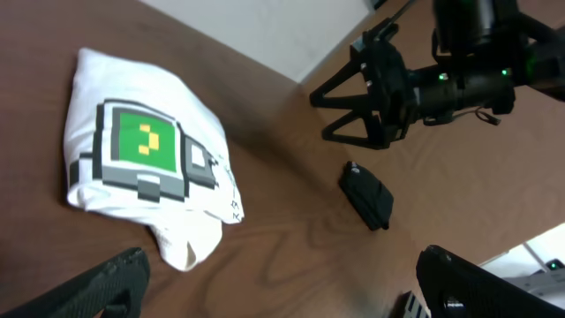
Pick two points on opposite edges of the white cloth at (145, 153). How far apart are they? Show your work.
Actual size: about 20.6 cm
Edges: (70, 107), (243, 213)
Apparent size = sqrt((243 - 70)^2 + (213 - 107)^2) = 203 px
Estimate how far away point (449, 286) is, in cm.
7.8
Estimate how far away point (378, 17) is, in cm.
98.7
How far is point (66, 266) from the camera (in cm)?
20.1
